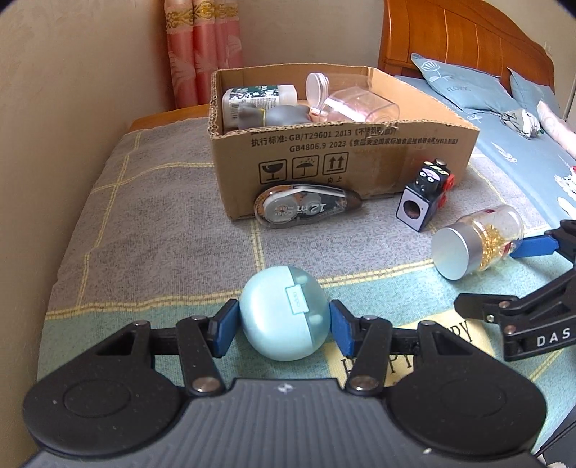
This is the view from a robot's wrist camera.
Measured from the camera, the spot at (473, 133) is 19.8 cm away.
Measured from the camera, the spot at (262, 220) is 20.4 cm away.
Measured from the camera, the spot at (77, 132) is 23.1 cm away.
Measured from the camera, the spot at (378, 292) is 17.4 cm away.
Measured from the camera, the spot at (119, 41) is 29.5 cm away.
